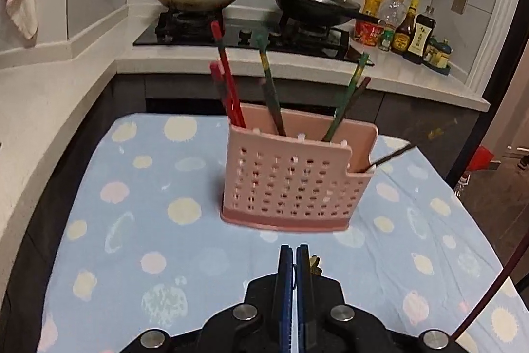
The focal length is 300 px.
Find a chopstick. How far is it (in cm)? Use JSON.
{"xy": [214, 24], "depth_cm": 28.5}
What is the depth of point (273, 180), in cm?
35.1
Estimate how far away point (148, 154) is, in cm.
45.7
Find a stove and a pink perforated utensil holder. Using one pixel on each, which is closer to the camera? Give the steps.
Stove: pixel (176, 29), depth: about 82.7 cm
Pink perforated utensil holder: pixel (297, 183), depth: about 35.5 cm
Comparison: 35.5 < 82.7
Answer: pink perforated utensil holder
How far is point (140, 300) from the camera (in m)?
0.272
